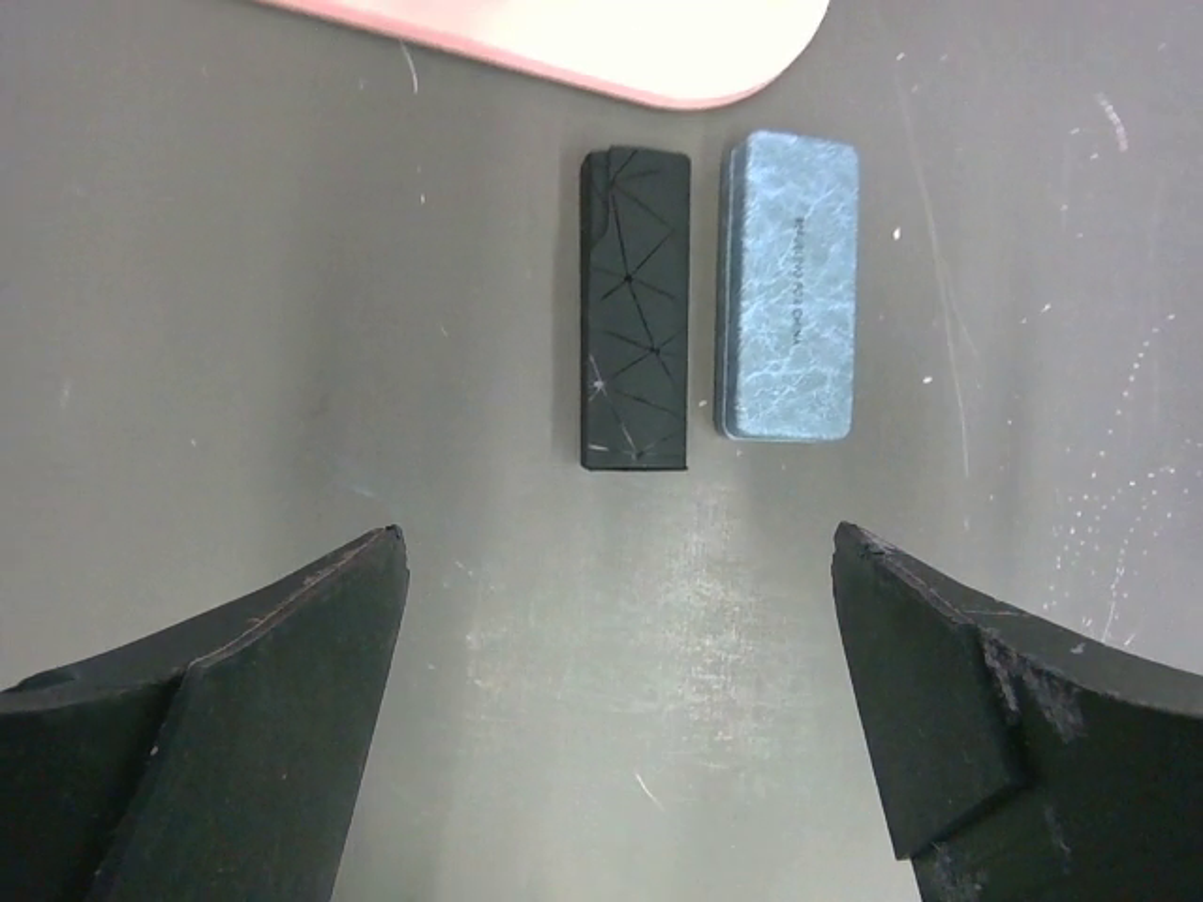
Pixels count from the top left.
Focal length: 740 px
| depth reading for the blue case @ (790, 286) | 38.4 centimeters |
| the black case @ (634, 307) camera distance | 36.6 centimeters |
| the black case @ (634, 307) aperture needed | 5.4 centimeters |
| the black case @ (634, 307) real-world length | 16.2 centimeters |
